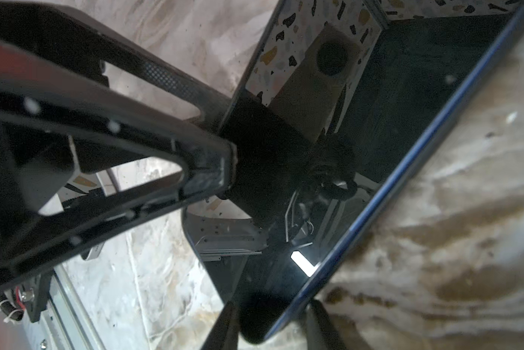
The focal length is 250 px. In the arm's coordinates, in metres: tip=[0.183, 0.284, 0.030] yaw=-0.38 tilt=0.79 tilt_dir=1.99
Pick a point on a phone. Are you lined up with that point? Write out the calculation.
Phone: pixel (405, 94)
Going straight down, the gripper lands at: (275, 311)
Gap right in the image: about 0.046 m
Gap up in the image: about 0.071 m
Image right, in the arm's axes = (cos(yaw), sin(yaw)) = (cos(-0.38), sin(-0.38)) = (0.929, -0.371)
Image up, in the arm's axes = (-sin(yaw), cos(yaw)) = (0.371, 0.929)
Move = gap right * image right + gap up * image up = 0.046 * (0.929, -0.371) + 0.071 * (0.371, 0.929) = (0.069, 0.049) m
New position = tip + move = (0.183, 0.284) + (0.069, 0.049) = (0.252, 0.333) m
Distance to move = sqrt(0.069^2 + 0.049^2) = 0.085 m
Lined up (within 0.02 m)? 0.085 >= 0.02, so no
